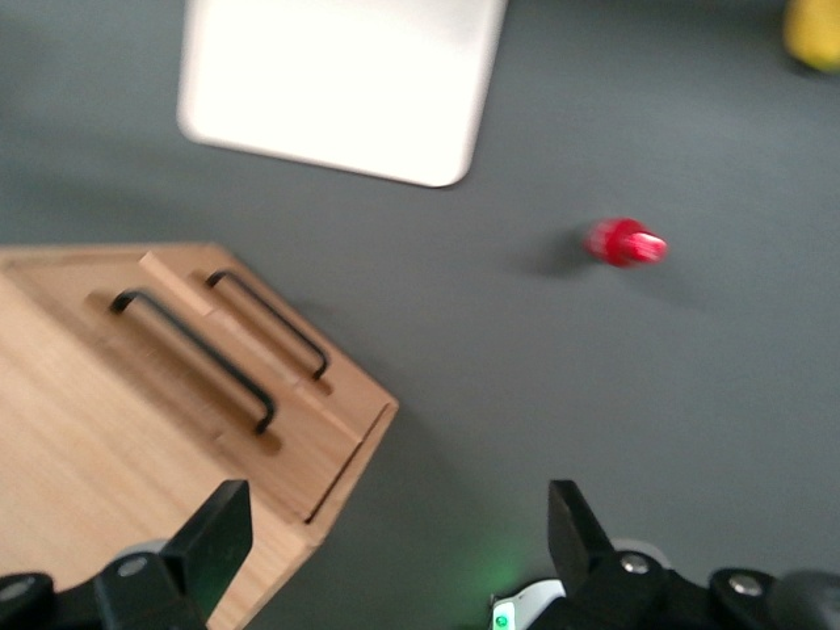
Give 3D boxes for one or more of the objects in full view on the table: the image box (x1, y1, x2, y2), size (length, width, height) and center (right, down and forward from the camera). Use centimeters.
- red bottle: [585, 218, 668, 266]; [4.6, 4.2, 18.7]; [20.9, -8.0, 54.3] cm

